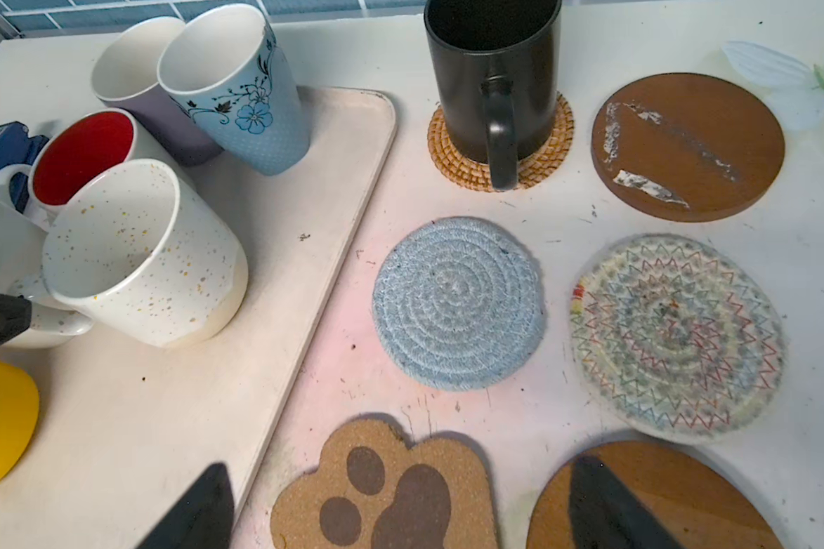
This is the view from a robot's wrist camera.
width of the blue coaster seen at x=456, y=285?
0.104 m
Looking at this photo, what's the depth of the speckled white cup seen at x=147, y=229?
0.327 m
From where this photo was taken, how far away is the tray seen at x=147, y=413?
0.313 m
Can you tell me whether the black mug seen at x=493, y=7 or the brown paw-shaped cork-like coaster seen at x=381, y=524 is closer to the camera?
The brown paw-shaped cork-like coaster
